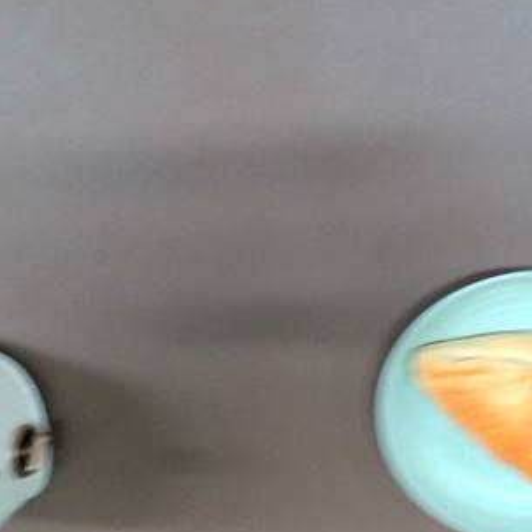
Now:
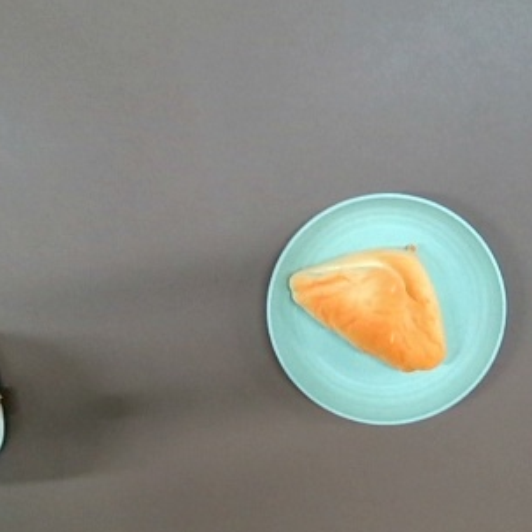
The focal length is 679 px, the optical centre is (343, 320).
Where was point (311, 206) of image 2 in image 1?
[457, 267]
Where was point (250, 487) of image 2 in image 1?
out of view
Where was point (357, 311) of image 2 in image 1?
[497, 418]
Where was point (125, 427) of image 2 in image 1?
[187, 485]
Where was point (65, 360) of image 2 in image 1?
[127, 401]
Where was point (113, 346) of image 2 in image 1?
[184, 395]
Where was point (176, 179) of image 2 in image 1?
[288, 210]
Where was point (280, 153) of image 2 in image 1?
[427, 195]
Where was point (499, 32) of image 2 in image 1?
out of view
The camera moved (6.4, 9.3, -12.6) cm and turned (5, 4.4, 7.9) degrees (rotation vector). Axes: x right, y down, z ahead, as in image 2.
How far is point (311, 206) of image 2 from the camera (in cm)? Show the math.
In image 1: (457, 267)
Lens distortion: small
Corrected for the turn = (457, 267) rotated by (-5, -4.4, -7.9) degrees = (400, 315)
Disparity in y = 315 - 206 = 109 px
Pixels from centre = 315 - 320 = -5 px
Depth = (focal length × move down - pixels from centre × move ahead) / disparity = (679 × 9.3 - (-5) × (-12.6)) / 109 = (6314.7 - 63) / 109 = 6251.7 / 109 = 57.4 cm
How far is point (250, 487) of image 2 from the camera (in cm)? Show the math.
In image 1: out of view, so can't triangulate
Estimated depth ≈ 64.2 cm
